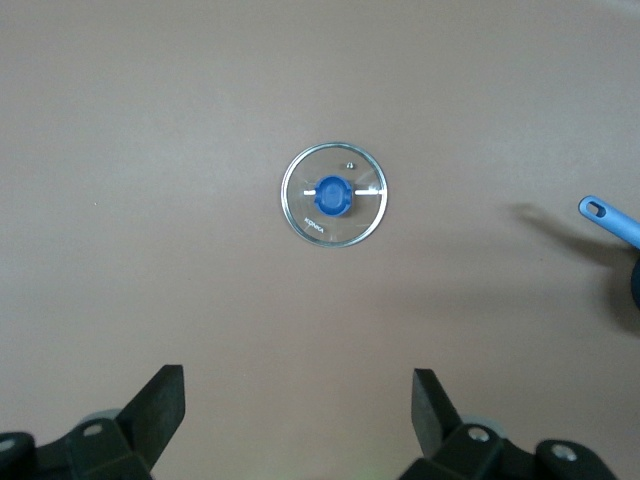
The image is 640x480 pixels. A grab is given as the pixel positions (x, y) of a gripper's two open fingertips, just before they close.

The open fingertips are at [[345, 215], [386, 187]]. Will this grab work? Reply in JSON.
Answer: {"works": false, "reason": "finger_hits_object"}

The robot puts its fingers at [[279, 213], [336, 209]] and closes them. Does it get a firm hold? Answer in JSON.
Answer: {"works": false, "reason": "finger_hits_object"}

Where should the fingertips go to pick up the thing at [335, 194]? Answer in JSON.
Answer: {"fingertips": [[326, 220], [340, 170]]}

